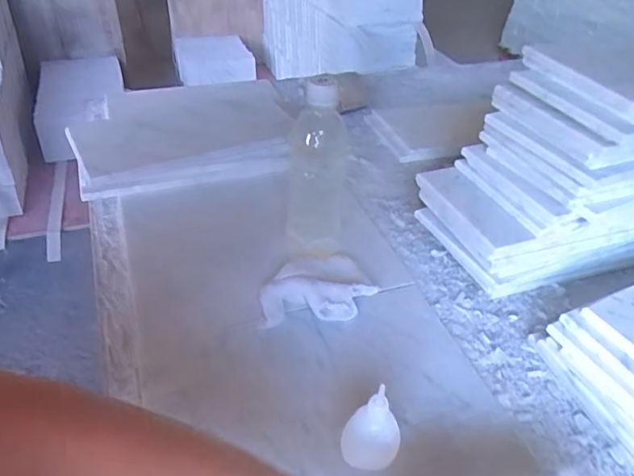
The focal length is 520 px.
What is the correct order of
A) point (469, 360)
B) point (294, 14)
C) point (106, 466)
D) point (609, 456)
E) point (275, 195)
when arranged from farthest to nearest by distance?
point (294, 14) → point (275, 195) → point (469, 360) → point (609, 456) → point (106, 466)

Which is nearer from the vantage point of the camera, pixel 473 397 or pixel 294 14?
pixel 473 397

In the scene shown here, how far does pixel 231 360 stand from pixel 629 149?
1.398ft

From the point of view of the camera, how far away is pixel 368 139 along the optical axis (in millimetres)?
905

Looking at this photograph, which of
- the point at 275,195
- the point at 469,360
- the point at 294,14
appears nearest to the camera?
the point at 469,360

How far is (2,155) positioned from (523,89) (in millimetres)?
1527

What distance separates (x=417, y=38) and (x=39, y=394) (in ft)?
6.083

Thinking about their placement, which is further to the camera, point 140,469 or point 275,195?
point 275,195

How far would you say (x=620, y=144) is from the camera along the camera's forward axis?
487mm

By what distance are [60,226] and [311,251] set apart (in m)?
1.315

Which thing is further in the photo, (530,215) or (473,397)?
(530,215)

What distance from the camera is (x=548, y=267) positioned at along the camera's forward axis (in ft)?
1.965

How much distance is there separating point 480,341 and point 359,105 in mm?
568

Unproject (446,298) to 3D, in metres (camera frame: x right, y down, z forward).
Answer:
(0.147, 0.069, 0.595)

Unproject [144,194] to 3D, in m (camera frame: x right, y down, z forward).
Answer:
(-0.236, -0.059, 0.718)

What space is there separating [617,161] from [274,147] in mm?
436

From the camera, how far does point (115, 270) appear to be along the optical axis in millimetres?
605

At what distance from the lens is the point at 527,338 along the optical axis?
1.820 ft

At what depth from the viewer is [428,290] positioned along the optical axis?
23.66 inches

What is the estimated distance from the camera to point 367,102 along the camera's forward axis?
1.005 meters

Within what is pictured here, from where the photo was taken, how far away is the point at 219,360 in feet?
1.601

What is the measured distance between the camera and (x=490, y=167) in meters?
0.614

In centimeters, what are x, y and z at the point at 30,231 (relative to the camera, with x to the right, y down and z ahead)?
(-89.6, -2.1, 163.5)
